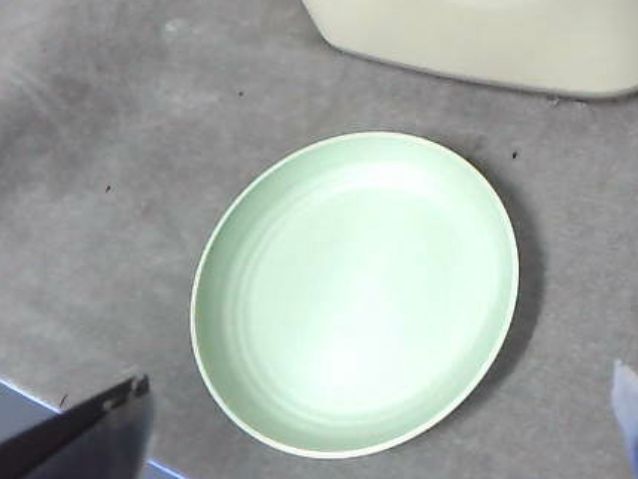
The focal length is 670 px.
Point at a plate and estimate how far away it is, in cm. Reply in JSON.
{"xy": [358, 273], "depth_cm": 40.3}
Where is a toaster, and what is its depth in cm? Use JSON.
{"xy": [564, 0], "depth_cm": 32.6}
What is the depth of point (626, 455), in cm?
33.1
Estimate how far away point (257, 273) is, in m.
0.420
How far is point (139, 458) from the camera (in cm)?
12.1
